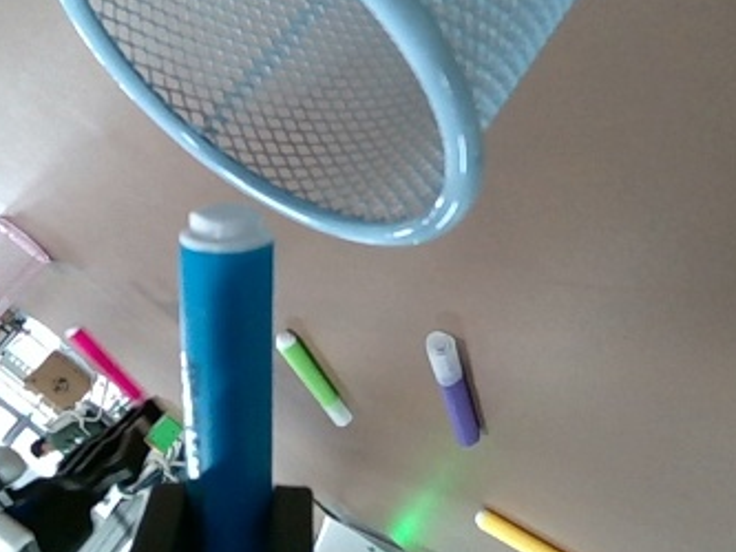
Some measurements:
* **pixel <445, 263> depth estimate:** 386 mm
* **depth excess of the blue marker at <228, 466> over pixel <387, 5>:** 37 mm
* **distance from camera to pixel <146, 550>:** 135 mm
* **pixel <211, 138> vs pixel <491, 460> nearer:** pixel <211, 138>
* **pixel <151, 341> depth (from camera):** 1014 mm
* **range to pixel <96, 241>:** 772 mm
